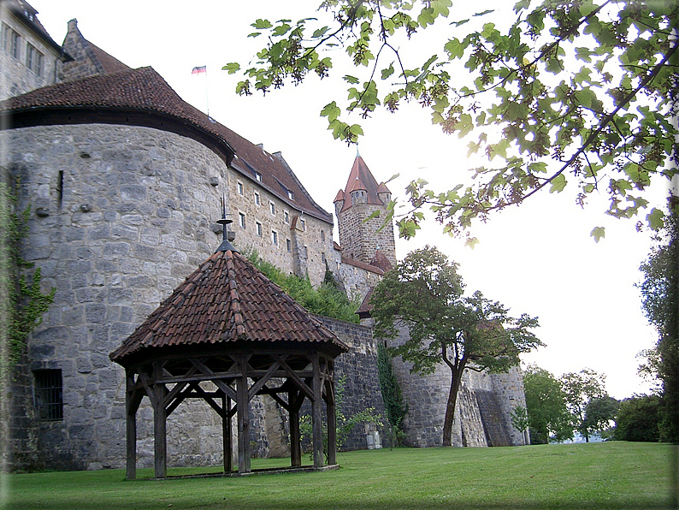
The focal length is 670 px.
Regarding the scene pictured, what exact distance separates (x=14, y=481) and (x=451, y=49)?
1117 centimetres

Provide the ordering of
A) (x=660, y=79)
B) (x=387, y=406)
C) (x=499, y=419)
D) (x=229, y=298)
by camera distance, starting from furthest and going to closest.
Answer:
(x=499, y=419) → (x=387, y=406) → (x=229, y=298) → (x=660, y=79)

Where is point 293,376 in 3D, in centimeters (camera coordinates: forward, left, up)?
(1090, 75, -198)

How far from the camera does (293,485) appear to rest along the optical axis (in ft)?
28.6

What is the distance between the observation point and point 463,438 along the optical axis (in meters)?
35.7

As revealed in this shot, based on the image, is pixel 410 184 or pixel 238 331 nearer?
pixel 410 184

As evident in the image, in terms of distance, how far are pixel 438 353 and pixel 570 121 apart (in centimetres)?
2780

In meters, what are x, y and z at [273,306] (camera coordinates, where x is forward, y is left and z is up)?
(11.55, 1.15, -0.90)

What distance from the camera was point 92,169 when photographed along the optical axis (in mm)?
17562

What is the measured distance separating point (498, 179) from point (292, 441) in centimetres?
888

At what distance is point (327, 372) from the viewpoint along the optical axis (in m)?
11.9

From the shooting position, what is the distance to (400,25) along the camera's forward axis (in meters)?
6.04

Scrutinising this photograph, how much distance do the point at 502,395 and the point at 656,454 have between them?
34.3 metres

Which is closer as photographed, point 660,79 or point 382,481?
point 660,79

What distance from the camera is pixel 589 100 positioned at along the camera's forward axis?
18.1 ft

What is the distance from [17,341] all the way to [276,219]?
27.4 metres

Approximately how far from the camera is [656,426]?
2547cm

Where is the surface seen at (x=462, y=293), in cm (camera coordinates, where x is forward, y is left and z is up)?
(3183, -585, -186)

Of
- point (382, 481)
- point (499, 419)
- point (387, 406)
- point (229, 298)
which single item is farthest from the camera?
point (499, 419)

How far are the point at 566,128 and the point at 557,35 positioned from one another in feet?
2.89

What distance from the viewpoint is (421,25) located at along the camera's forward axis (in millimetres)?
5695

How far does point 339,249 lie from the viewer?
51938 millimetres

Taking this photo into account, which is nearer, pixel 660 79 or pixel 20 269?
pixel 660 79
